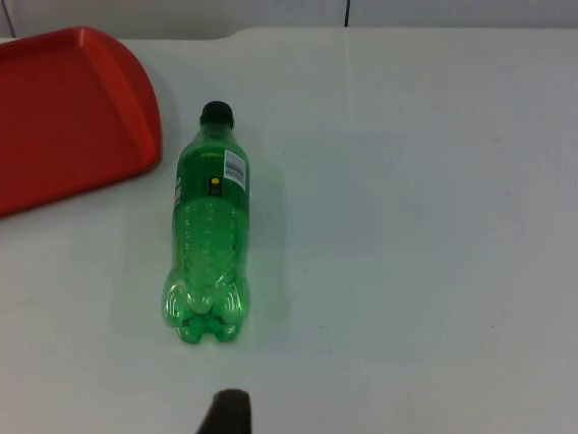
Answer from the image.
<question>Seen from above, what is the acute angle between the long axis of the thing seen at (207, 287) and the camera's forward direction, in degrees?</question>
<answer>4</answer>
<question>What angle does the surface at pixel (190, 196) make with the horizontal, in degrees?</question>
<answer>27</answer>
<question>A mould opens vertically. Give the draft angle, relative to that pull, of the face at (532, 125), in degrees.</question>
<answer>90</answer>
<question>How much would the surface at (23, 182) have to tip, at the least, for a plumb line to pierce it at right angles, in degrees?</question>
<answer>1</answer>
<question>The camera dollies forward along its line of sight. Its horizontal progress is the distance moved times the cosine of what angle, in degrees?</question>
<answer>46</answer>
